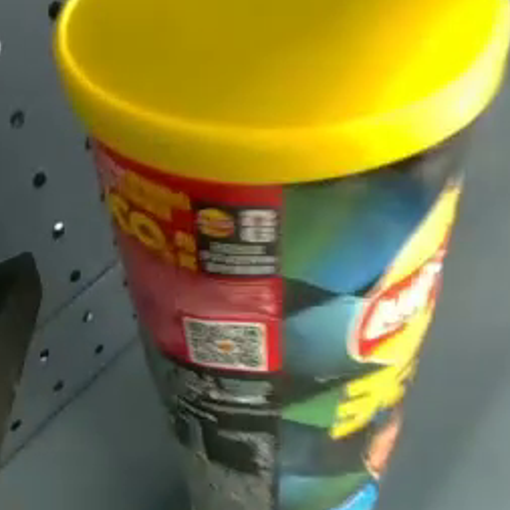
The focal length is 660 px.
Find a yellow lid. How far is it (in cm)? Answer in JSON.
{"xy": [279, 57], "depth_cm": 9.3}
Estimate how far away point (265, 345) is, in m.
0.118
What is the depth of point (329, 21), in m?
0.099
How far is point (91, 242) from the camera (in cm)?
26.2
